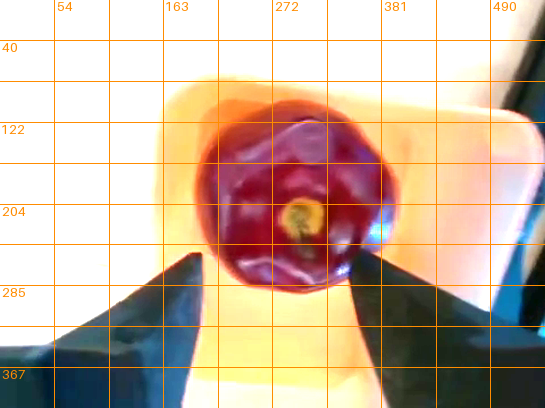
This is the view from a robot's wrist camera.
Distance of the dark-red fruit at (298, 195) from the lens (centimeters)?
11.0 centimeters
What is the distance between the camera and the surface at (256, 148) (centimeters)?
11.0 centimeters
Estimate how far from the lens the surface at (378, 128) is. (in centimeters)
18.4 centimeters
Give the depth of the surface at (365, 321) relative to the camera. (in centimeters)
9.8 centimeters
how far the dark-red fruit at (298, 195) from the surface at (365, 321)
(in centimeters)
3.9 centimeters
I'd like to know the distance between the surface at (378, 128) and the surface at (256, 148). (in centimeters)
9.5 centimeters
